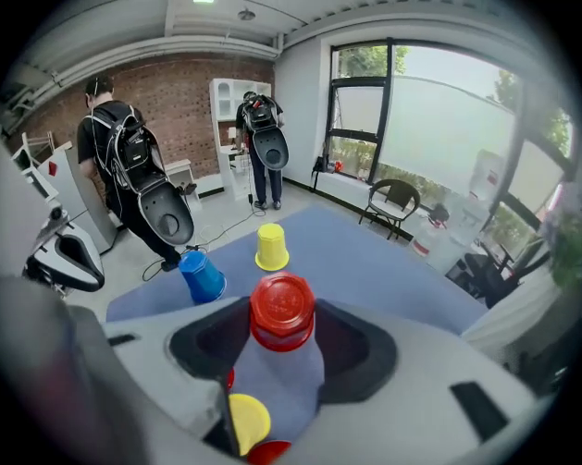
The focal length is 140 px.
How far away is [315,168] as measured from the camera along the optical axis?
2.311 meters

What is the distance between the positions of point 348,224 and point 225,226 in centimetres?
156.5

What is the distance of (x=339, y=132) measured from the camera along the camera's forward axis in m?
1.950

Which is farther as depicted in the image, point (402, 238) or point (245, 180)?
point (245, 180)

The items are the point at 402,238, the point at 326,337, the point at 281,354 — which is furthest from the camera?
the point at 402,238

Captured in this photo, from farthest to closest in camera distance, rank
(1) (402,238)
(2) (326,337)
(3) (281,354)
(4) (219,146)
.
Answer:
1. (4) (219,146)
2. (1) (402,238)
3. (3) (281,354)
4. (2) (326,337)

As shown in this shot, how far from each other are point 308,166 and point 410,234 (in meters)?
1.894

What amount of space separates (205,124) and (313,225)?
8.433 feet

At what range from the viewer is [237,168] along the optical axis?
1876 millimetres

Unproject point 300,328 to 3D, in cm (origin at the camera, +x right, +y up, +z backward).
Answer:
(0.7, -6.7, -8.7)

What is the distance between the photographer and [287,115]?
6.949 feet

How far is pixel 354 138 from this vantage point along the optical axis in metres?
1.815

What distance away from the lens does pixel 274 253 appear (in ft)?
0.876

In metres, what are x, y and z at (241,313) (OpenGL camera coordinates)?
(-0.033, -0.055, -0.083)

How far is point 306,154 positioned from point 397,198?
63.23 inches

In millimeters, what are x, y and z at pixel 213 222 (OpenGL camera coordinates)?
(-1030, 136, -1699)

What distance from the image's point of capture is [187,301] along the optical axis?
0.685 feet

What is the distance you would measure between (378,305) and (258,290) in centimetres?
25.0

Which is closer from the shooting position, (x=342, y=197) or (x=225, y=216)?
(x=225, y=216)

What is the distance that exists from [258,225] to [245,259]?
1419mm

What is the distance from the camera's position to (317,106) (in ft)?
5.564

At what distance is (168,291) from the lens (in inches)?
8.51
